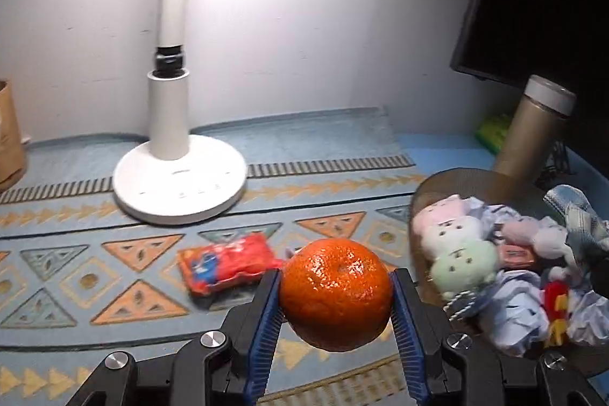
Query: If the brown basket at column 451, row 183 were nudged away from the picture's centre line, which way would it travel, left or right?
Result: right
Query: If a pan meant to centre the brown basket at column 451, row 183 went the wrong way, which edge of the view would the brown basket at column 451, row 183 drift toward, right or left?
Result: right
